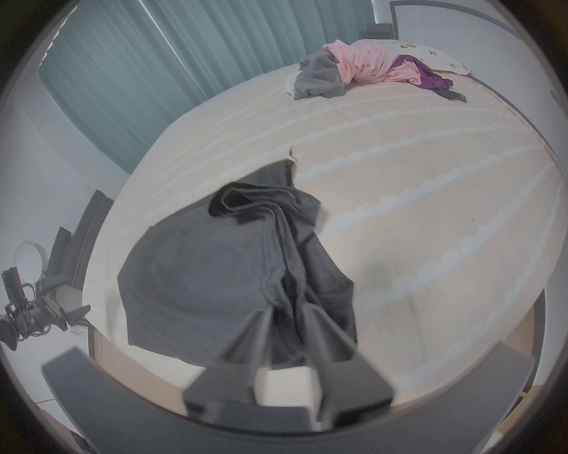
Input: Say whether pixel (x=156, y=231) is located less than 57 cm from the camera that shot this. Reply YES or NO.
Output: YES
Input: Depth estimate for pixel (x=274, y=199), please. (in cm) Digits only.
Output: 17.2
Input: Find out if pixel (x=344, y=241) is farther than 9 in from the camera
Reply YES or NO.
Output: NO
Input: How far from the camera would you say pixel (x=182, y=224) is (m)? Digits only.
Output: 0.222
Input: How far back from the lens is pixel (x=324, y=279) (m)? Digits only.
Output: 0.121
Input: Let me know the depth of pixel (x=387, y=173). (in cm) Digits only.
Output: 14.9
